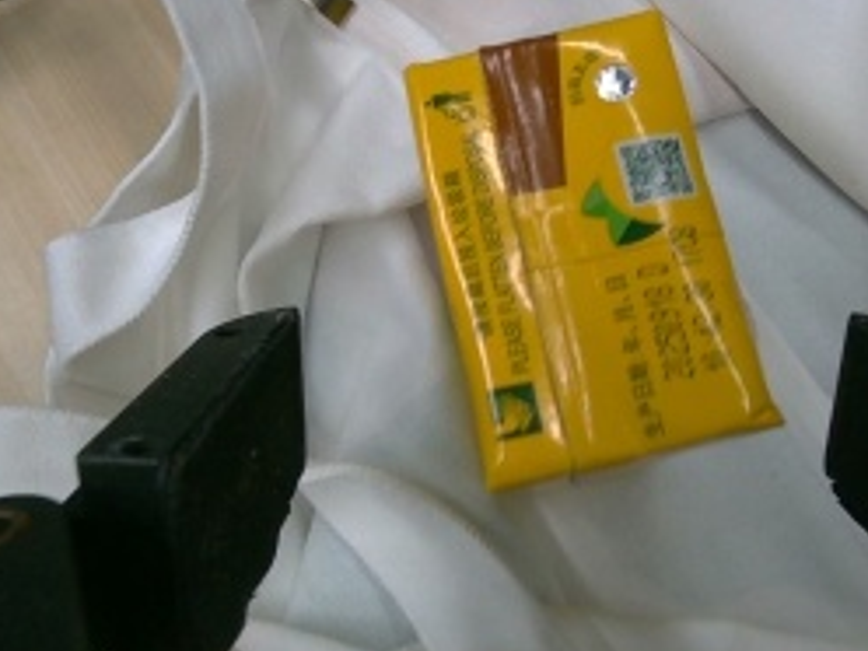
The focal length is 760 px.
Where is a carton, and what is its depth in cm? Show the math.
Position in the image: (586, 246)
Edges: (537, 38), (634, 458)
Apparent size = sqrt((634 - 537)**2 + (458 - 38)**2) = 431 px
Real size ~ 6.1 cm
Depth = focal length * real size / apparent size = 760 * 6.1 / 431 = 10.8 cm
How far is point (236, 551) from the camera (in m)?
0.077
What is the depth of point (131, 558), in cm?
6.5
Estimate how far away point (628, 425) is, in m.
0.099
